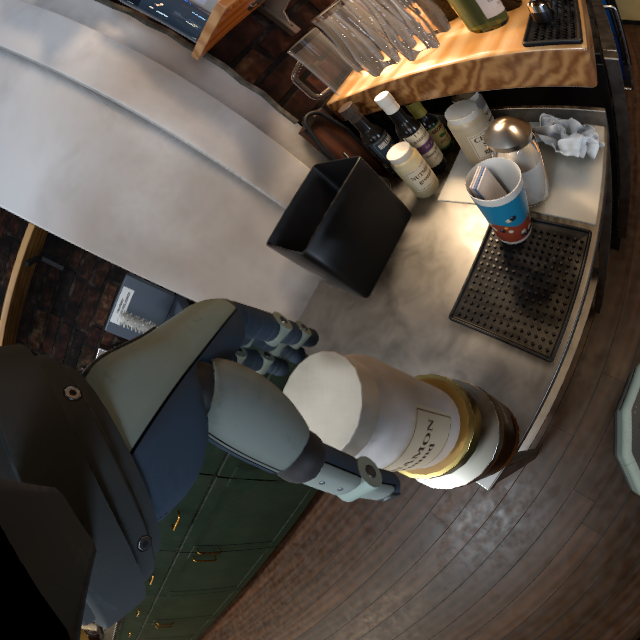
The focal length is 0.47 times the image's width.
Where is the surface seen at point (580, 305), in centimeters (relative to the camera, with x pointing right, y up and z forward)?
(33.1, 1.8, 27.9)

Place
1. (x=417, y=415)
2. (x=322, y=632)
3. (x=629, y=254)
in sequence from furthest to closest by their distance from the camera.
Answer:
(x=322, y=632) > (x=629, y=254) > (x=417, y=415)

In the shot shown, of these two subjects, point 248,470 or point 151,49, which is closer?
point 151,49

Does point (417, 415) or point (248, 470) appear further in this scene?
point (248, 470)

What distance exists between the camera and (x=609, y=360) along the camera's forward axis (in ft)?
2.367

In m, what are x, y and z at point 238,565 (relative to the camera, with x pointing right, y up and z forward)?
(-0.459, -1.384, 1.245)

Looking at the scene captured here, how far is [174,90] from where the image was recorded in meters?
0.385

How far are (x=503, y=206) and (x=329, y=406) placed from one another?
1.072 feet

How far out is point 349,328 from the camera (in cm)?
56.2

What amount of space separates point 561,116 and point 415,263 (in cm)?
42.7

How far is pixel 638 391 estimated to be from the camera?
18.83 inches

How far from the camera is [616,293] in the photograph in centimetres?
75.5

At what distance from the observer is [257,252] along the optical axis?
0.612 meters

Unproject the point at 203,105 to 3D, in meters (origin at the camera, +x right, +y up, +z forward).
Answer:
(-0.216, 0.398, 0.426)

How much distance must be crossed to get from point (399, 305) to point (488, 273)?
0.161m

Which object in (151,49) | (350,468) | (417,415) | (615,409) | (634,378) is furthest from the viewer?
(615,409)

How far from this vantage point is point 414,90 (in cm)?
39.3

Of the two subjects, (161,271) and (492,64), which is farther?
(161,271)

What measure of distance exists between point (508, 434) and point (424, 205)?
454mm

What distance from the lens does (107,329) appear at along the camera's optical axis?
102.2cm

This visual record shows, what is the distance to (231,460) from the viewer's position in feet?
3.205

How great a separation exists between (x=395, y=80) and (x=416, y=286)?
0.372 meters

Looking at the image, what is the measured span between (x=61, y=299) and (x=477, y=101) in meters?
1.561
